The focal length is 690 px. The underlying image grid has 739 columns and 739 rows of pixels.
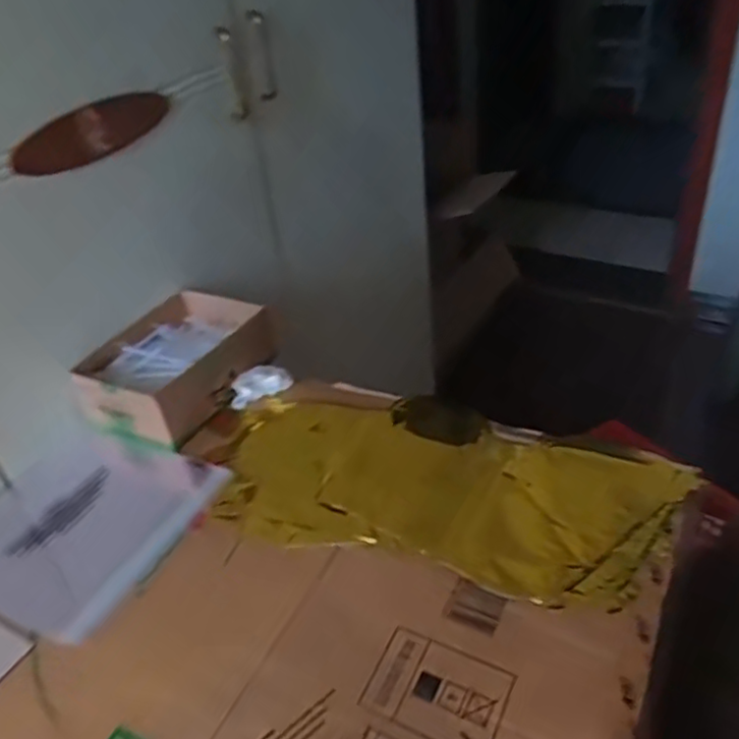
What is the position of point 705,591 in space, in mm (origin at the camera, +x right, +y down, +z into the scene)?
(385, 255, 792)

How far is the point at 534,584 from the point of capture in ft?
1.760

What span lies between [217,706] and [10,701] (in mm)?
151

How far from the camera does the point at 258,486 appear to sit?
661mm

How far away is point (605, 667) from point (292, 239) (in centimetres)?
86.2

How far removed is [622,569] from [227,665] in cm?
31.2

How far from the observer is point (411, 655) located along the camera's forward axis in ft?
1.632

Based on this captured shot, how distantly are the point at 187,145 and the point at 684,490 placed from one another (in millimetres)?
735

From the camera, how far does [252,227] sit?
995mm

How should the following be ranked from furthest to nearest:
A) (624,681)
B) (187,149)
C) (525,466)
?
(187,149) → (525,466) → (624,681)

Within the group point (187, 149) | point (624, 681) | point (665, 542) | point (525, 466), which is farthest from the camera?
point (187, 149)

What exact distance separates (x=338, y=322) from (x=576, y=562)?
0.789 metres

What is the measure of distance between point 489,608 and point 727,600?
0.419 meters

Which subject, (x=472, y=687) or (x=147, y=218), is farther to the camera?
(x=147, y=218)

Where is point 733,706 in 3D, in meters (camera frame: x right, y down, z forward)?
(0.365, 0.338, 0.693)

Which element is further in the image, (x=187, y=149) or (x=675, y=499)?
(x=187, y=149)

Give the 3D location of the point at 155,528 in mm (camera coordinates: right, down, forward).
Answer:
(-247, 184, 799)

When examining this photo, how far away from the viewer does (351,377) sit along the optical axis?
134.7 centimetres

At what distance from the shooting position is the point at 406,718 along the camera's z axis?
461mm

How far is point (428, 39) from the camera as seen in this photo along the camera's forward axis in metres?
2.349

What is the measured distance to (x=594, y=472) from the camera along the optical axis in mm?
632

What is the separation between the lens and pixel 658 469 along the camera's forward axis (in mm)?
631

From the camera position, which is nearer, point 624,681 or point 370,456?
point 624,681
